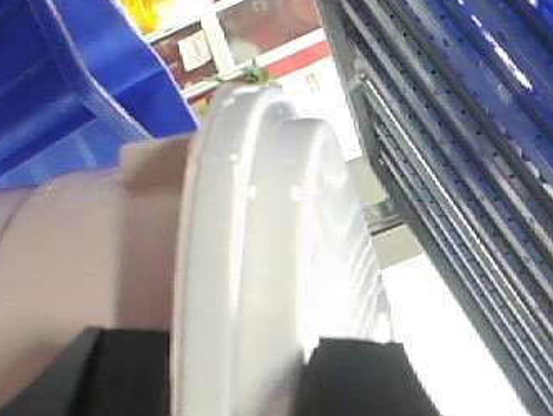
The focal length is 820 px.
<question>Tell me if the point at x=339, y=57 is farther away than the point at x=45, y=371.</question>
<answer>yes</answer>
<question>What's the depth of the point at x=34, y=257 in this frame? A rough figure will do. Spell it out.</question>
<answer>one hundred forty-one millimetres</answer>
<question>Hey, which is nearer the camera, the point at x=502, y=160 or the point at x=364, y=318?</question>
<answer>the point at x=364, y=318</answer>
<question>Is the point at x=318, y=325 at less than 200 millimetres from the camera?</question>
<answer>yes</answer>
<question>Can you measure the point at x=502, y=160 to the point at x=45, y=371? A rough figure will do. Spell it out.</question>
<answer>nine hundred eight millimetres</answer>
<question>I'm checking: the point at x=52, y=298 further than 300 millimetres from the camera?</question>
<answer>no</answer>
